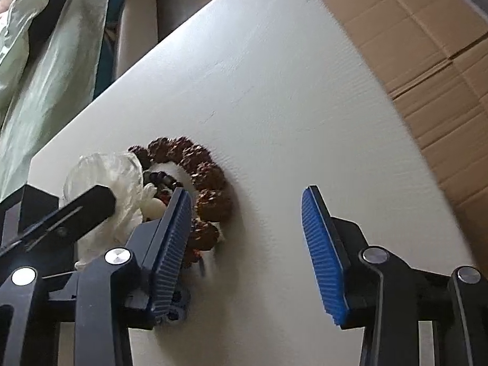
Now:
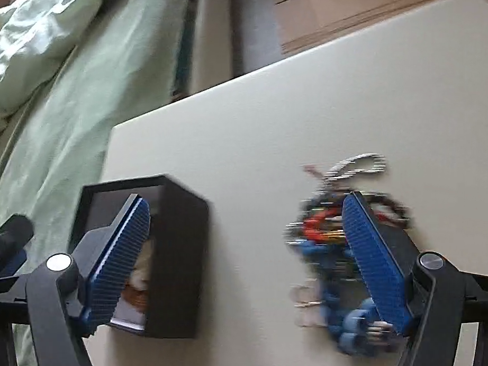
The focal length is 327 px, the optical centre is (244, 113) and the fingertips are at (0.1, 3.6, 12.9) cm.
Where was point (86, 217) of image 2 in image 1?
[0, 233]
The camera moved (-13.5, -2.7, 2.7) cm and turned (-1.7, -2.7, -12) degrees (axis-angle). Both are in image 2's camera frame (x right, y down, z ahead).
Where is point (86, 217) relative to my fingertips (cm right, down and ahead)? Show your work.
In image 1: (0, 233)
Lens distortion: too large to triangulate
Estimated depth ≈ 25.3 cm
Right of the camera ≈ -13.9 cm
Down from the camera ≈ 9.2 cm
From the fingertips = (right, down, depth) - fingertips = (-13.9, 9.2, 25.3) - (0.1, 3.6, 12.9) = (-14.0, 5.6, 12.4) cm
Between the fingers? no
